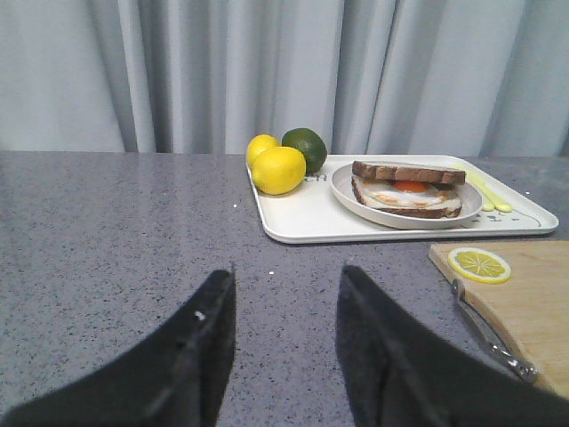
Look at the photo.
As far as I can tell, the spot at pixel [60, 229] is 48.1 cm from the camera.
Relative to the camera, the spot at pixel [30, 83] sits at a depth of 66.1 cm.
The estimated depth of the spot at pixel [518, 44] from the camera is 76.4 cm.
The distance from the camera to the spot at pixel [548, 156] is 83.7 cm.
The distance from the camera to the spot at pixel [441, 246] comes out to 47.4 cm.
